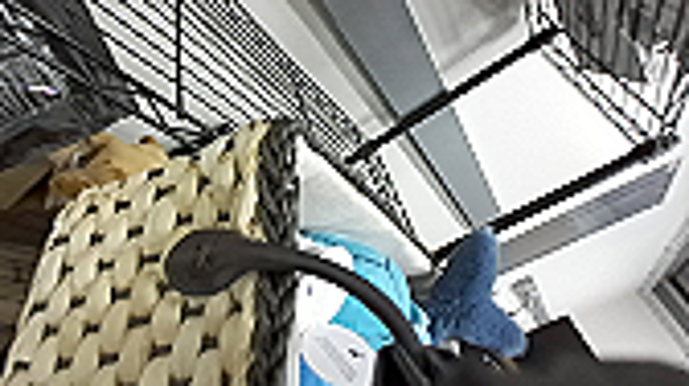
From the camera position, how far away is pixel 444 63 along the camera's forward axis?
60.0 centimetres

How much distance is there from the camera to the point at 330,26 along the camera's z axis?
1.629ft

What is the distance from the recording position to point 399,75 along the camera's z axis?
1.835 feet

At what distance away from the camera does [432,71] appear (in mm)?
571

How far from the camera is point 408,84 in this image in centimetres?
57.3

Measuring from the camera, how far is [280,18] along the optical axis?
47.0 centimetres

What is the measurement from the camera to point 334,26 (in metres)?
0.499
